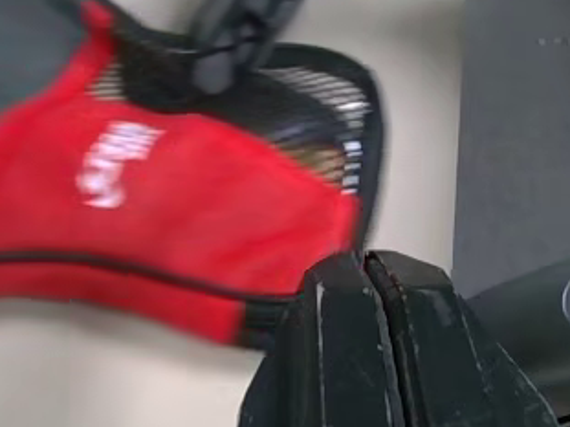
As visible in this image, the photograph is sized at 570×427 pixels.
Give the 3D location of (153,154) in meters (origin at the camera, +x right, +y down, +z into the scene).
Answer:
(-0.042, -0.019, 0.234)

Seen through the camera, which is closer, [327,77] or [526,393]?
[526,393]

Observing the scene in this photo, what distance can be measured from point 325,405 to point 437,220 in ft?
0.625

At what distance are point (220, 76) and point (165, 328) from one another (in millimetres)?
89

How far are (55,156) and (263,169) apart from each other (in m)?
0.065

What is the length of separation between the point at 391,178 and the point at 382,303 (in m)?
0.183

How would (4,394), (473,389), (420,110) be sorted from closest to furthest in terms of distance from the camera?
(473,389), (4,394), (420,110)

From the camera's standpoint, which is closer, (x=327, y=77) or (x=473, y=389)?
(x=473, y=389)

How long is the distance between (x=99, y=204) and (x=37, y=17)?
8.8 cm

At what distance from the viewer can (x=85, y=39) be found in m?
0.264

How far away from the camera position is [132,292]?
0.697 feet

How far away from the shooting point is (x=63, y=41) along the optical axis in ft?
0.860

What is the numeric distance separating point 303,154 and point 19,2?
120 mm

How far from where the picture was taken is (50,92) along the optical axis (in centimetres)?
24.7

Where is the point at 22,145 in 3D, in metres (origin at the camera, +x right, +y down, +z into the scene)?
(-0.082, -0.021, 0.229)

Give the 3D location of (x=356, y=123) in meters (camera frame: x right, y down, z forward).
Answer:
(0.026, -0.032, 0.260)

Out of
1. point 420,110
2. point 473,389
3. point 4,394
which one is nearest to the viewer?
point 473,389

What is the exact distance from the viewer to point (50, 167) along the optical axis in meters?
0.226

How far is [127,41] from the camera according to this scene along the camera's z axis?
258 millimetres

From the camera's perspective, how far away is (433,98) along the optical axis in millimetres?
284

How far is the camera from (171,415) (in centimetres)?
20.2

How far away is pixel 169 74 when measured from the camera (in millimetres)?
250
